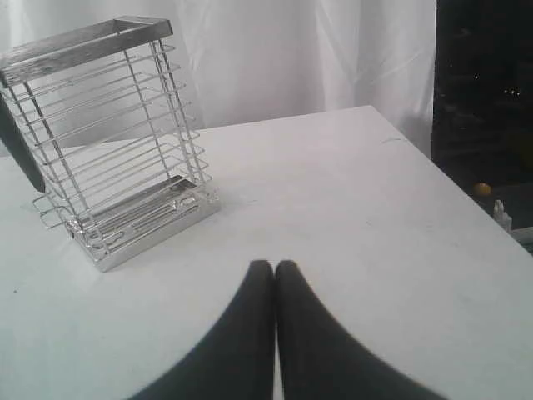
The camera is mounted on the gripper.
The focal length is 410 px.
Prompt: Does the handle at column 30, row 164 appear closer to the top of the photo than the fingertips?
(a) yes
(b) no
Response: a

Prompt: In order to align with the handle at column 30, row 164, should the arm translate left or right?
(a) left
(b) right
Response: a

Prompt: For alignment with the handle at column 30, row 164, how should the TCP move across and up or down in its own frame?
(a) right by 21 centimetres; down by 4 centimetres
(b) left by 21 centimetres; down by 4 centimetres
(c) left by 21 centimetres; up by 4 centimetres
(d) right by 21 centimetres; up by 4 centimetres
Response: b

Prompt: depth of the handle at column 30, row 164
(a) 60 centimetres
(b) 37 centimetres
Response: b

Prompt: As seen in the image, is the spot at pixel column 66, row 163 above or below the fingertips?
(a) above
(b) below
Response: a

